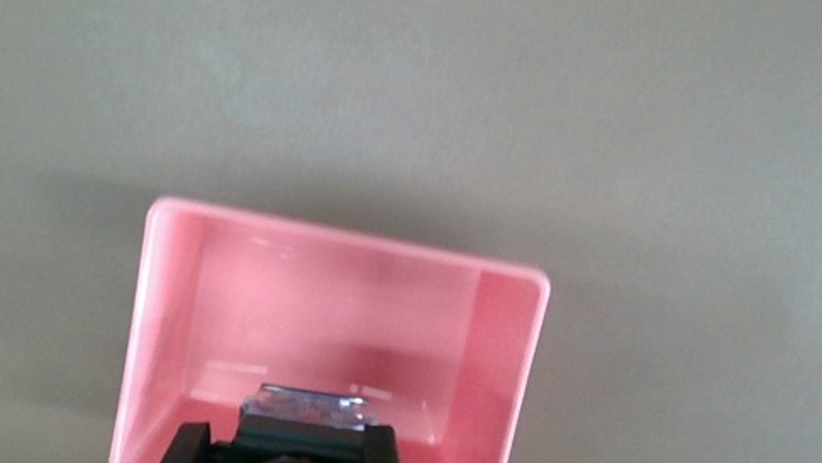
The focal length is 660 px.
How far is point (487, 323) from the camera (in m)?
0.280
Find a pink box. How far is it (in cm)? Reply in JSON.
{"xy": [251, 299], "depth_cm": 30.4}
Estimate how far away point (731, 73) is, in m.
0.290
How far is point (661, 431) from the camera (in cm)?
31.1
